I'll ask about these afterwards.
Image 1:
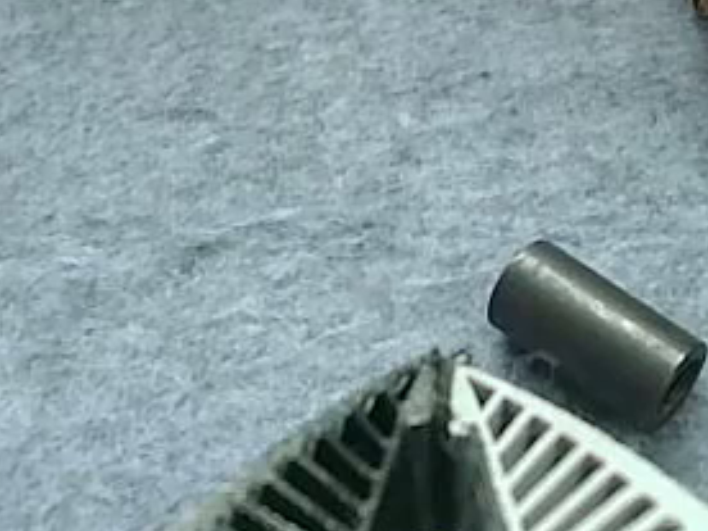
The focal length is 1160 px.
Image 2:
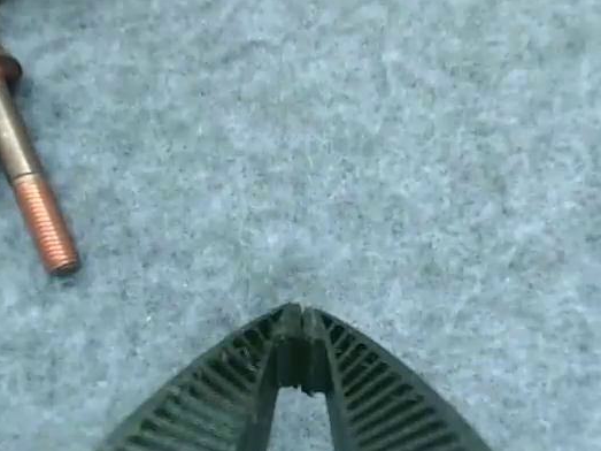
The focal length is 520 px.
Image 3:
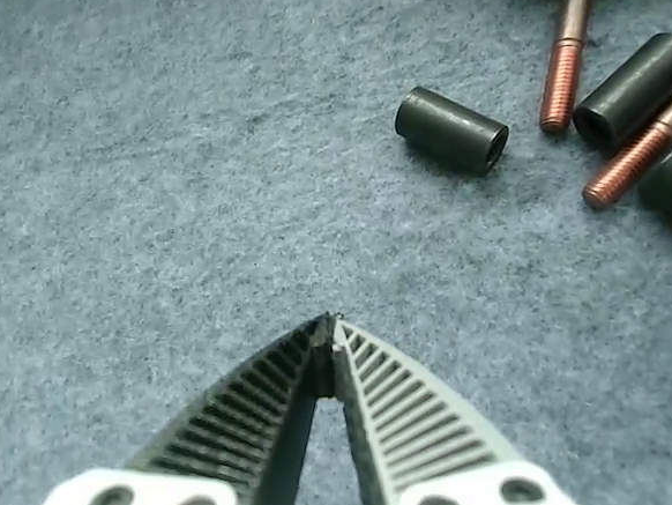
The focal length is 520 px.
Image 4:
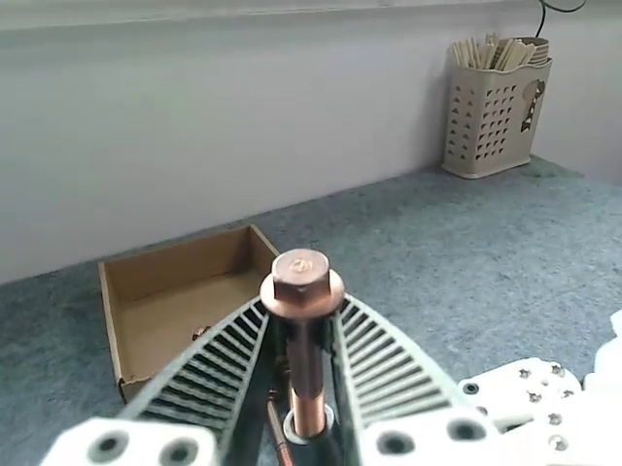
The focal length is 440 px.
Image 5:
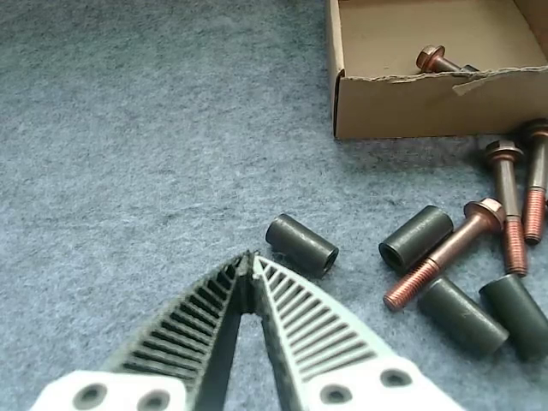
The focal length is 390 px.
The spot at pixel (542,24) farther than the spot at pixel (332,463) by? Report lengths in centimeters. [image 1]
12.9 cm.

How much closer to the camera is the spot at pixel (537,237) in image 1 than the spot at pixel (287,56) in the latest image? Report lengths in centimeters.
7.8 cm.

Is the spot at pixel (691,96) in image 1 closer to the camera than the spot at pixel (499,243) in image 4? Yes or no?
Yes.

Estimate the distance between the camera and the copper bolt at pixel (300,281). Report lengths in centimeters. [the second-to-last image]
11.3 cm.

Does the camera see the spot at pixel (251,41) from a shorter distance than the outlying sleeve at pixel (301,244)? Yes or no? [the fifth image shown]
No.

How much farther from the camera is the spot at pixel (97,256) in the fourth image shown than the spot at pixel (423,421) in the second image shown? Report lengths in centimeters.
41.1 cm.

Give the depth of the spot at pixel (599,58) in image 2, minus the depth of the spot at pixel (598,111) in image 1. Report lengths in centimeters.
-9.0 cm.

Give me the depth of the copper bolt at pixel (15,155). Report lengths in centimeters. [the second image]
15.7 cm.

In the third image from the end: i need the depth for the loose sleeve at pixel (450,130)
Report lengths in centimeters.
16.8 cm.

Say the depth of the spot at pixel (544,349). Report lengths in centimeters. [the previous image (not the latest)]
37.1 cm.

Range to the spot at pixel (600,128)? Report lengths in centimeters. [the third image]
16.1 cm.

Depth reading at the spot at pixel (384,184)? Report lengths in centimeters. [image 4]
65.3 cm.

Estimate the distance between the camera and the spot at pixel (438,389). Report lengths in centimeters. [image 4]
8.5 cm.

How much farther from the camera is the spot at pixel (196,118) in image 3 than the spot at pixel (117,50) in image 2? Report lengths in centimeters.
5.1 cm.

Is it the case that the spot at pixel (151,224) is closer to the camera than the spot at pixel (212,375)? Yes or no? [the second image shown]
No.

